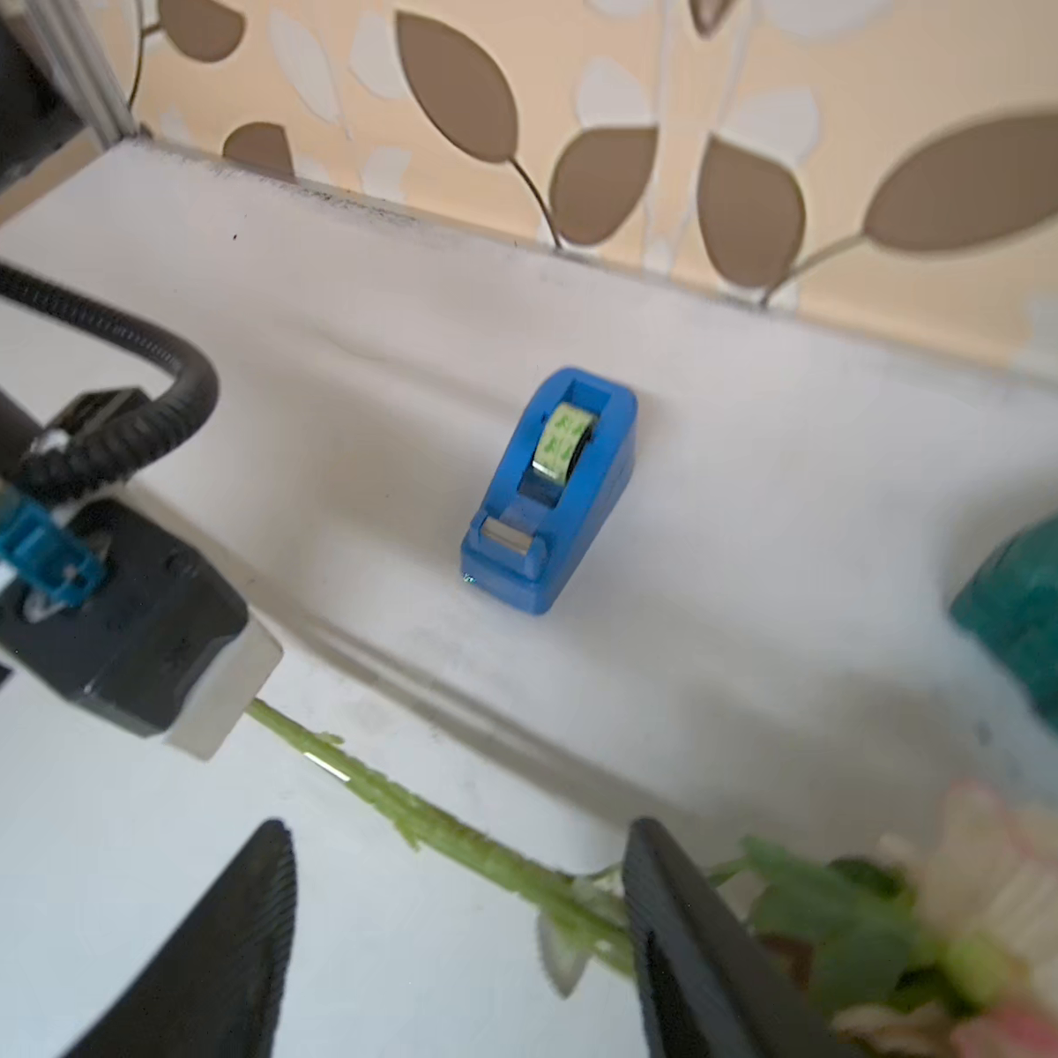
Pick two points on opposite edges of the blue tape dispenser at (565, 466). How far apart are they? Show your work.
Physical size ≈ 12.1 cm
Endpoints: (499, 599), (608, 381)
Apparent size = √((608 - 499)² + (599 - 381)²) = 244 px
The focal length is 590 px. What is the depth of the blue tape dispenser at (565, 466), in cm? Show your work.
Distance from the camera = focal length · physical size / apparent size = 590 · 12.1 / 244 = 29.3 cm
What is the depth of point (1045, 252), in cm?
32.7
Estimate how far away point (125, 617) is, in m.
0.111
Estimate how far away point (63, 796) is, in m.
0.275
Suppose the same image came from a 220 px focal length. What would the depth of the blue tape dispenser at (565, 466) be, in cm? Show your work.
Distance from the camera = focal length · physical size / apparent size = 220 · 12.1 / 244 = 10.9 cm
